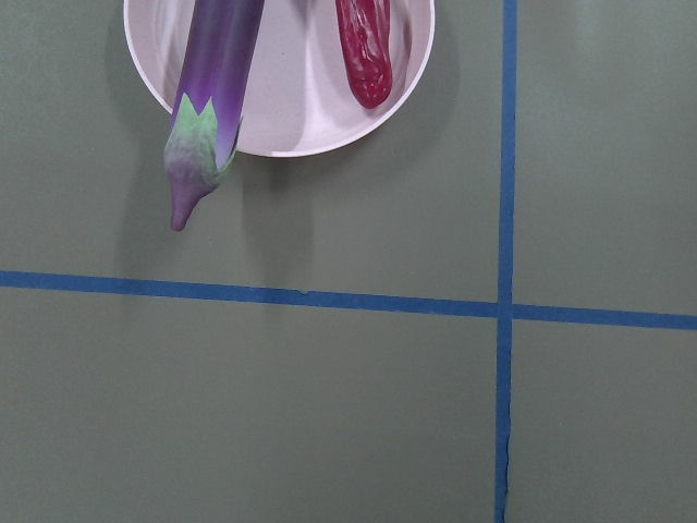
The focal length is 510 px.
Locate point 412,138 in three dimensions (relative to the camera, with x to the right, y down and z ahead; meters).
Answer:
(0.044, -0.086, 0.348)

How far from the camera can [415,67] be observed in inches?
12.92

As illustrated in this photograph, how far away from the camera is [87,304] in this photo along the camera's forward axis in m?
0.321

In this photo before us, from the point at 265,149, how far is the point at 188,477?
209 mm

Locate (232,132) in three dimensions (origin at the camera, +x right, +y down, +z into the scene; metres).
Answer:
(-0.065, -0.074, 0.283)

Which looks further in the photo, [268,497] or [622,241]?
[622,241]

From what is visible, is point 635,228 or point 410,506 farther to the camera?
point 635,228

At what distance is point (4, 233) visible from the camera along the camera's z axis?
0.323m

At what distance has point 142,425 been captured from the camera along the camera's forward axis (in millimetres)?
315

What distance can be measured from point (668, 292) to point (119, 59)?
0.407 metres

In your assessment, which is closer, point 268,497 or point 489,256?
point 268,497

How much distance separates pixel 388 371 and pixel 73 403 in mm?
198

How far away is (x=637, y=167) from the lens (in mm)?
356

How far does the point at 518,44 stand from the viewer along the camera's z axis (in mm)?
362

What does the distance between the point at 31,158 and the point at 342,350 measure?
0.785 feet

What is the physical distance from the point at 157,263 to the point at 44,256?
0.071 meters

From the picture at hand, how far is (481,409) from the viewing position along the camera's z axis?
12.97 inches

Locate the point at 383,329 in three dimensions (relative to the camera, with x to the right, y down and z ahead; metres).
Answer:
(0.023, 0.043, 0.332)

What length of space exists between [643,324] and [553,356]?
6.7cm

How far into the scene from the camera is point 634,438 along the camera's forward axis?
334 mm

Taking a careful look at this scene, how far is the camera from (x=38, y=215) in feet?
1.069
